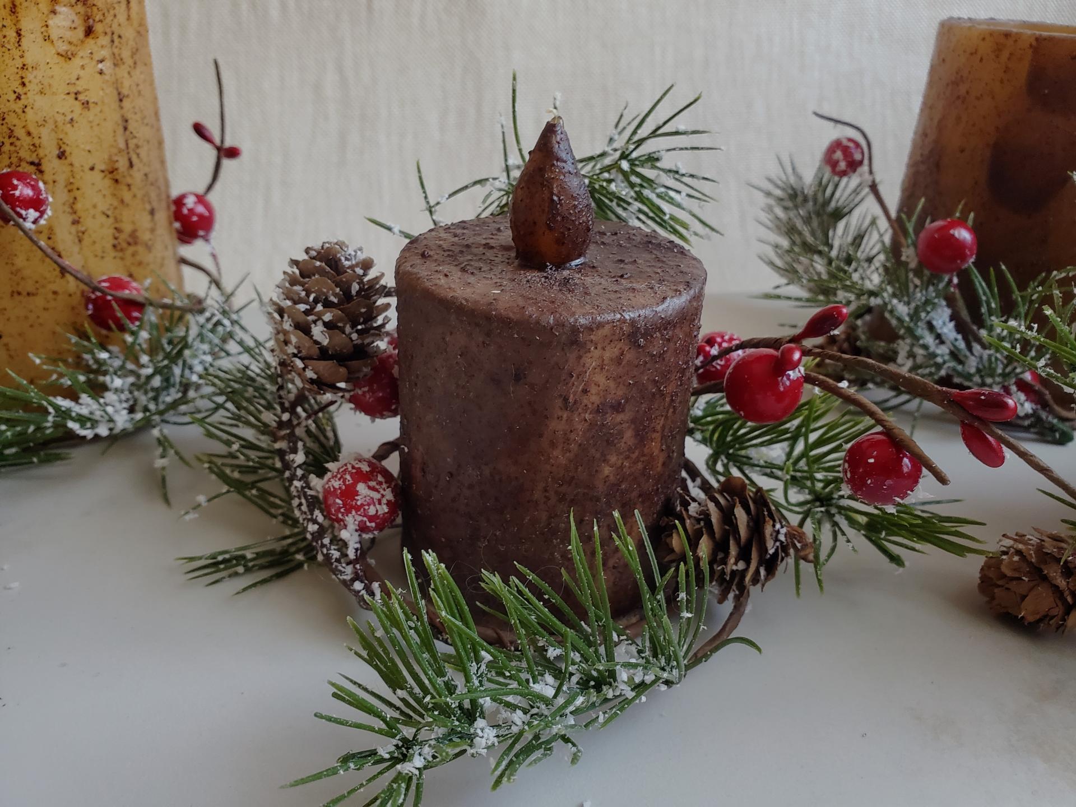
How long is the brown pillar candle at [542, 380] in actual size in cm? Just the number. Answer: 7.5
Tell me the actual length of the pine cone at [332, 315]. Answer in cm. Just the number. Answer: 2.6
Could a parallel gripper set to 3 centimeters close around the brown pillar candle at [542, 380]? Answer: No
